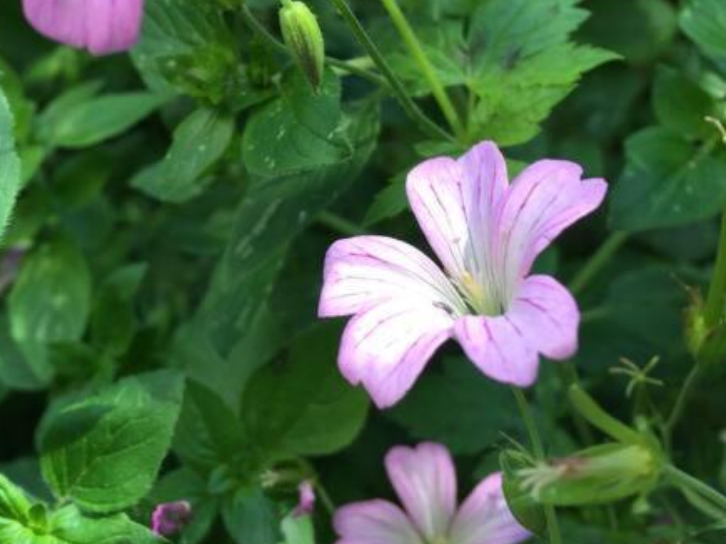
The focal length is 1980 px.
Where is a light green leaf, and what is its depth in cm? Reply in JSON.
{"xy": [110, 441], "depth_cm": 21.1}
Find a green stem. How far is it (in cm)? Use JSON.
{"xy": [359, 32], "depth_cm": 20.2}
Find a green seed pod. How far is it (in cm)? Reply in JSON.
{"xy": [304, 40], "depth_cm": 19.4}
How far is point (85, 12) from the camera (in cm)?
17.8
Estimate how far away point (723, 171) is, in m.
0.232
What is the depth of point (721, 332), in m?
0.201
